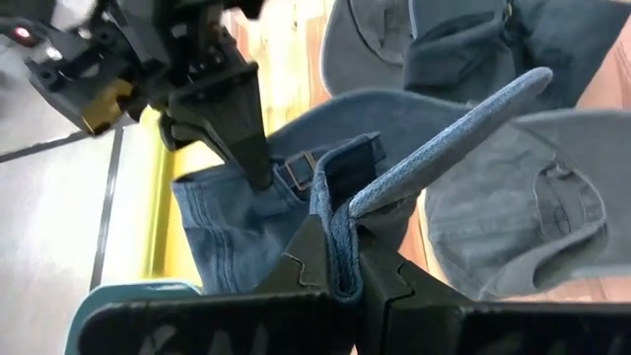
**Question:** Find which of the spot at (374, 201) and the spot at (22, 192) lies farther from the camera. Answer in JSON.
**Answer:** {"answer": "spot at (22, 192)"}

**Question:** Find which of the spot at (149, 81) and the spot at (336, 86) lies farther from the camera. Answer in JSON.
**Answer:** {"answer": "spot at (336, 86)"}

**Question:** Find which of the spot at (604, 112) and the spot at (53, 320) lies farther from the camera. Answer in JSON.
**Answer:** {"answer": "spot at (53, 320)"}

